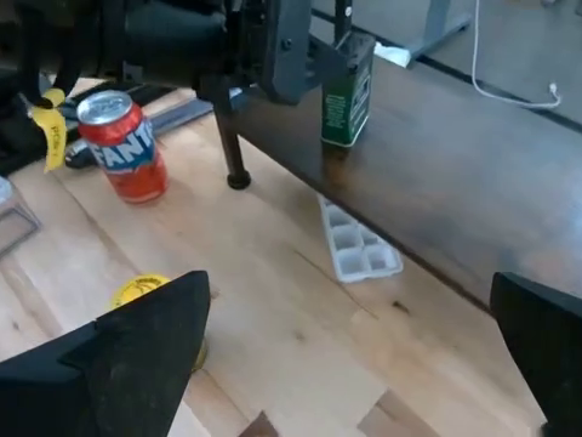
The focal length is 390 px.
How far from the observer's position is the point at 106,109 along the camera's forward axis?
16.20 inches

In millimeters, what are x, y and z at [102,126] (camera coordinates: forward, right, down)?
(403, -188, -92)

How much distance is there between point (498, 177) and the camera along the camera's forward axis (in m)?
0.336

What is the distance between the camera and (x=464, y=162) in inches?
13.78

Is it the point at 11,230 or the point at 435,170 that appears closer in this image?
the point at 435,170

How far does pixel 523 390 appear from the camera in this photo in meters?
0.333

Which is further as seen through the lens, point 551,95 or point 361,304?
point 551,95

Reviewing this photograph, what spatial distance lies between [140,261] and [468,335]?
35.2cm

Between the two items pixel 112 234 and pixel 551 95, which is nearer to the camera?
pixel 112 234

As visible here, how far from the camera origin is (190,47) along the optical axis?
22.7 centimetres

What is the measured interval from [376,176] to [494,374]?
0.209 meters

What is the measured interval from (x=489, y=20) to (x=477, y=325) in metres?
2.628

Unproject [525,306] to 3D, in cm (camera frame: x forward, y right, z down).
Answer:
(8.7, 5.4, 2.0)

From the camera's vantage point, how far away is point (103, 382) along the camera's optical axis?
64 millimetres

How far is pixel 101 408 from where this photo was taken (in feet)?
0.209

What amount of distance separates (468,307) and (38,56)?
15.48 inches

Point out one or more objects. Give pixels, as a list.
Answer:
- small clear tray (357, 249)

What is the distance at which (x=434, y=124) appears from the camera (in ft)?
1.262
